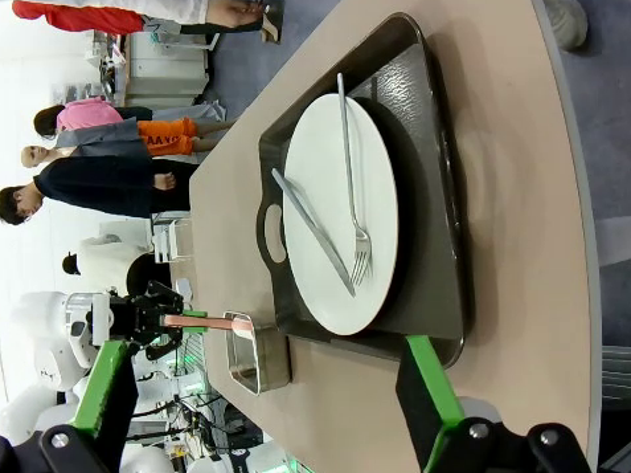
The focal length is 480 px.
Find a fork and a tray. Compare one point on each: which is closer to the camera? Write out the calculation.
Fork: pixel (363, 241), depth: about 46.9 cm
Tray: pixel (393, 76), depth: about 42.1 cm
Comparison: 42.1 < 46.9
Answer: tray
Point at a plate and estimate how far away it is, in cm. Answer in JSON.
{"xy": [316, 172], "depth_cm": 55.3}
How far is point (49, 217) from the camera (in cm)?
471.1
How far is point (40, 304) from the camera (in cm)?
73.3
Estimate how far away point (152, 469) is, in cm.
104.4
